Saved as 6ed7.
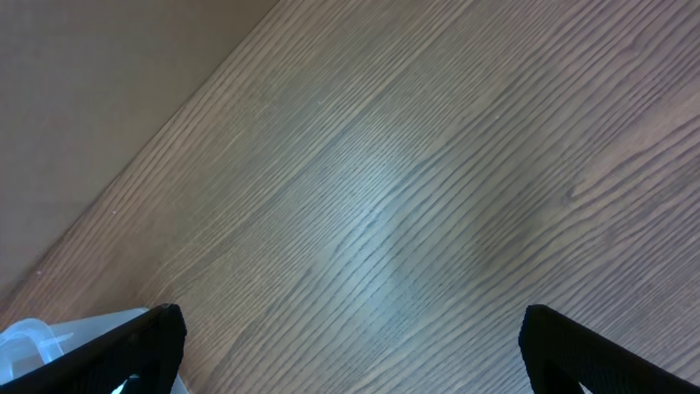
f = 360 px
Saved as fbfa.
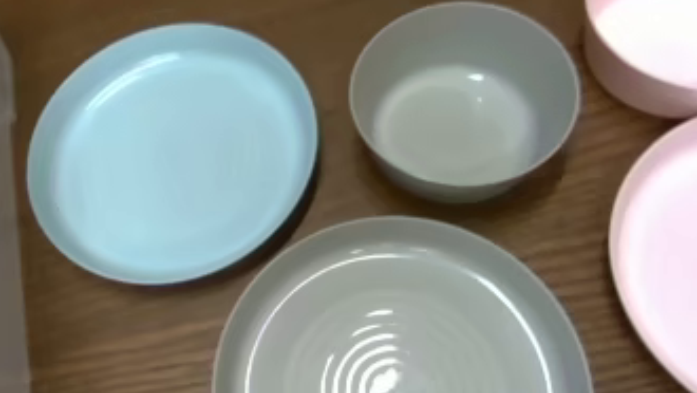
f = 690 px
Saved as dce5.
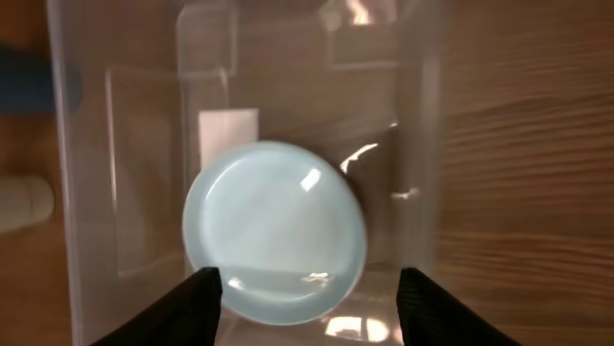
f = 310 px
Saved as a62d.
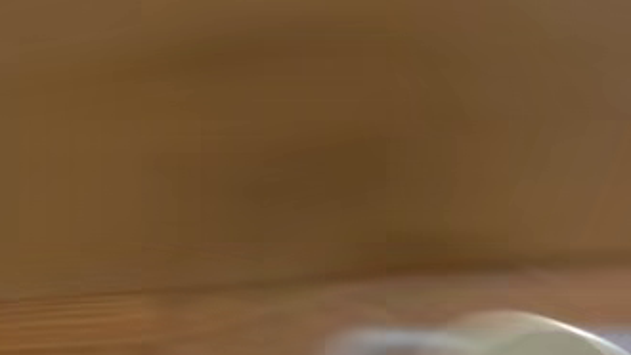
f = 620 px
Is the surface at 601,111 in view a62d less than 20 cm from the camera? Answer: nope
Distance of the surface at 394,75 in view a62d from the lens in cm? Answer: Roughly 33.1 cm from the viewpoint.
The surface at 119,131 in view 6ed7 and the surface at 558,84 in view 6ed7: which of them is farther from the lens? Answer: That's the surface at 119,131 in view 6ed7.
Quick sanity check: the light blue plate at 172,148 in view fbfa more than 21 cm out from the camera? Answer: yep
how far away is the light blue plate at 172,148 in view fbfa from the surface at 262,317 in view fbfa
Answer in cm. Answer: Somewhere around 13.2 cm.
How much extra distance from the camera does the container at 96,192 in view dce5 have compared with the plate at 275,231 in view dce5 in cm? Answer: The gap is 8.9 cm.
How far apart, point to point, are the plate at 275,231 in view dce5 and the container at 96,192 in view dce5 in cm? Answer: It comes to 26.7 cm.
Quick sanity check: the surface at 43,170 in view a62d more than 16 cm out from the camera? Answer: yep
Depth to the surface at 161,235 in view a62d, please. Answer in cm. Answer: About 44.7 cm.
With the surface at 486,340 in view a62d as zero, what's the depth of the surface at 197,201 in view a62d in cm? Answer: The surface at 197,201 in view a62d sits 15.2 cm further back.
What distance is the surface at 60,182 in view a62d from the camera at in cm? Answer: Somewhere near 39.0 cm.
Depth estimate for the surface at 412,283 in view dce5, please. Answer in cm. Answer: Its depth is about 8.2 cm.
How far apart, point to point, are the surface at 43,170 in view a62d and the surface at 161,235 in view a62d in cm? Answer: They're about 10.1 cm apart.
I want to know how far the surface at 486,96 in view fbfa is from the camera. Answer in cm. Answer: I'd estimate 44.9 cm.
